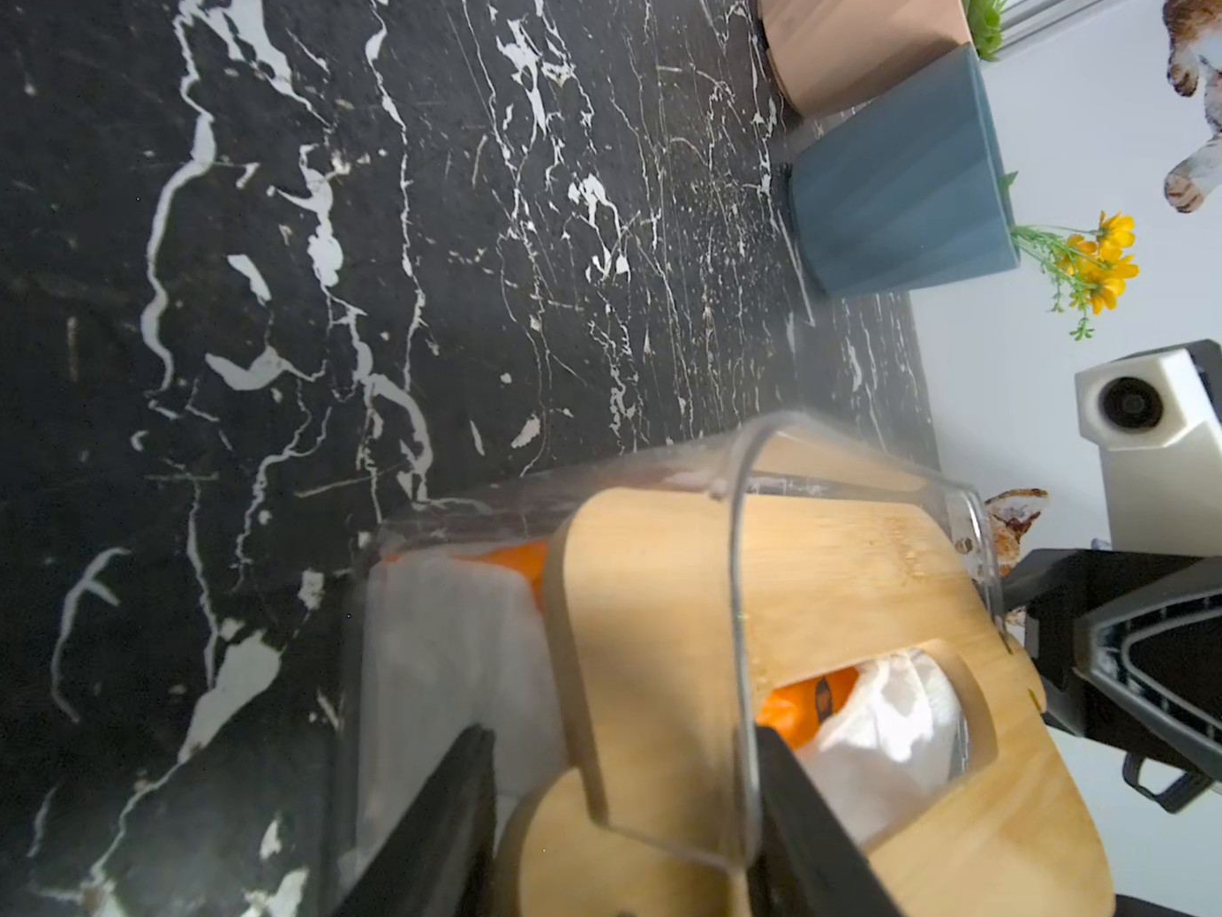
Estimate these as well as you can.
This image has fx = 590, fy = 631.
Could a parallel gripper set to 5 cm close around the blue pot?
Nope
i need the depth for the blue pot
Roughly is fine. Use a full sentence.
Looking through the camera, the blue pot is about 37 cm away.
